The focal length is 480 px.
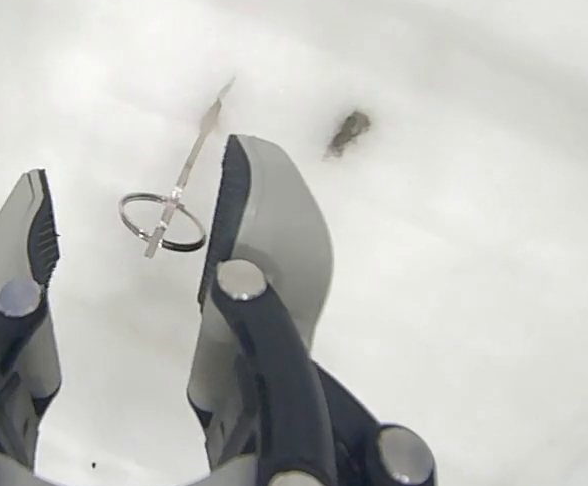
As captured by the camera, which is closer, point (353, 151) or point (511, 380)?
point (353, 151)

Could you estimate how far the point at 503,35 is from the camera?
0.14 metres

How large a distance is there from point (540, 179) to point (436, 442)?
0.10 m

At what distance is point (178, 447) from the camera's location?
21.4cm

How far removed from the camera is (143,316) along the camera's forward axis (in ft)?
0.56

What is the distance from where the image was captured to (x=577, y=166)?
0.16m

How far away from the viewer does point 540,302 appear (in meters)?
0.18

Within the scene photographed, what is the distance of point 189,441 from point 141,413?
2.4cm

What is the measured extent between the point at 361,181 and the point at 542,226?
2.16 inches

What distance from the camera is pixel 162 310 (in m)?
0.17

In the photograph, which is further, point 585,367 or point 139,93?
point 585,367

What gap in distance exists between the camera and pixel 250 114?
0.14 m

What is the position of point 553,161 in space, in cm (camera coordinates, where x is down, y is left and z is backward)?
(-2.3, -7.1, -15.6)

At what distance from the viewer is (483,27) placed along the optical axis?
14.3cm

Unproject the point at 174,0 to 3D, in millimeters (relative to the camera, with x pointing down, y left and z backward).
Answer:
(-67, 32, -123)

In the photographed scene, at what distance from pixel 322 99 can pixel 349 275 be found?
5.8cm
